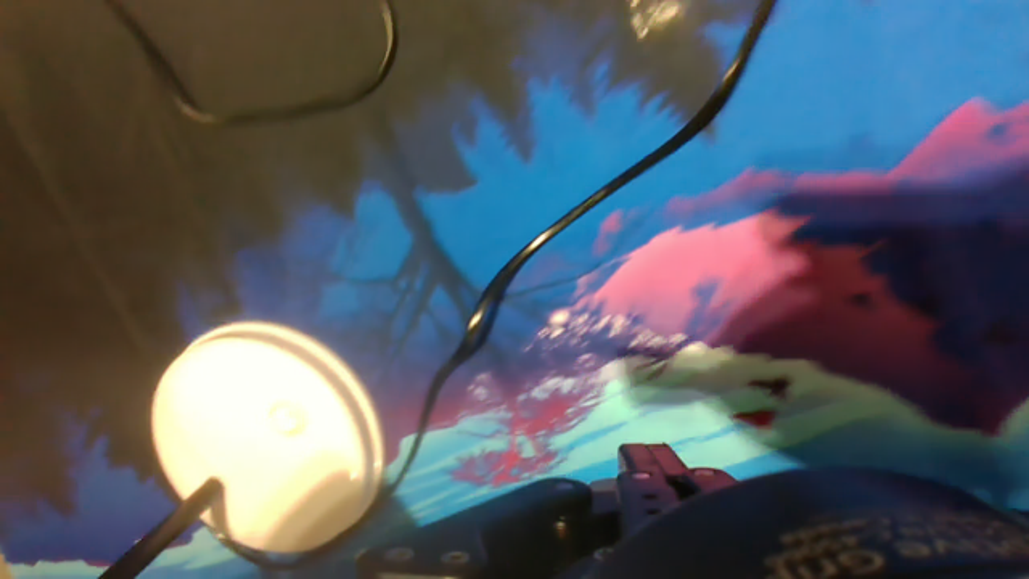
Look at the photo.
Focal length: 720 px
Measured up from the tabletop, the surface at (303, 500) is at 2.7 cm.
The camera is 36.1 cm above the tabletop.
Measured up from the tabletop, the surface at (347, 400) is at 1.6 cm.
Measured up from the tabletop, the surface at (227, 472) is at 3.0 cm.
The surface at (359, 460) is 2.1 cm above the tabletop.
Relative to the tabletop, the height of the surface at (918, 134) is 0.0 cm.
